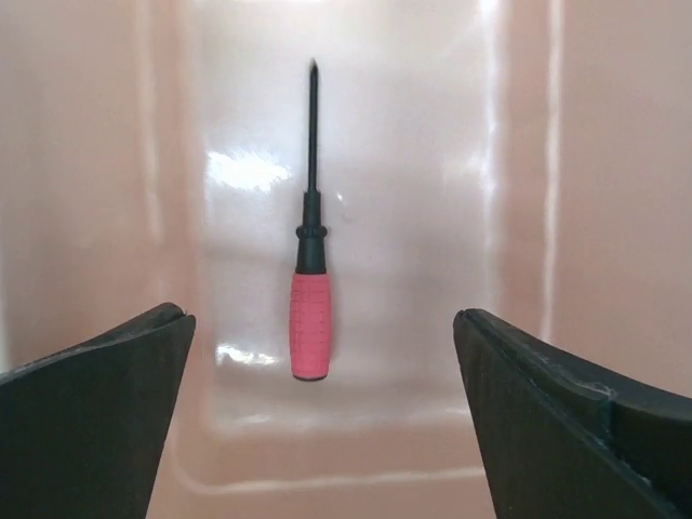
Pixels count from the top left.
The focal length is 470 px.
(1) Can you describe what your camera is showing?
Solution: A screwdriver with a pinkish-red and black handle lies in a glossy, pale pinkish-beige bin, between my two dark gripper fingers.
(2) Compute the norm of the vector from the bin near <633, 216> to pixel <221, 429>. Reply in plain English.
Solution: approx 215 mm
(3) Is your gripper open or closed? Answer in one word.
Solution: Open
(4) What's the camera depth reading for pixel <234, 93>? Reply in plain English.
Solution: Roughly 234 mm from the viewpoint.
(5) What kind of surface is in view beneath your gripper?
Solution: Glossy, pale pinkish-beige bin bottom
